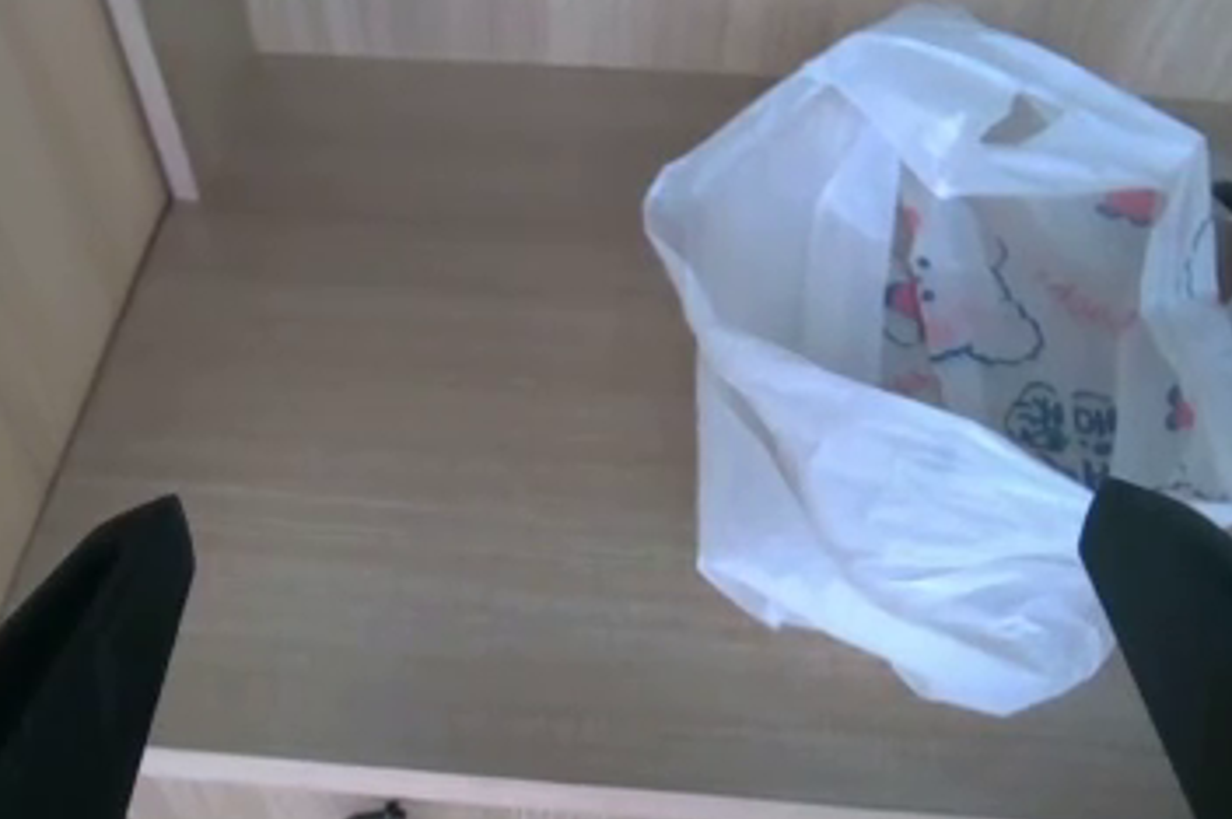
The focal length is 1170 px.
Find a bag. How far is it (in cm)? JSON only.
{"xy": [932, 236], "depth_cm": 59.0}
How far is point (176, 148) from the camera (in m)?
0.603
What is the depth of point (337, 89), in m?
0.688
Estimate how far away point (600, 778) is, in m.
0.443
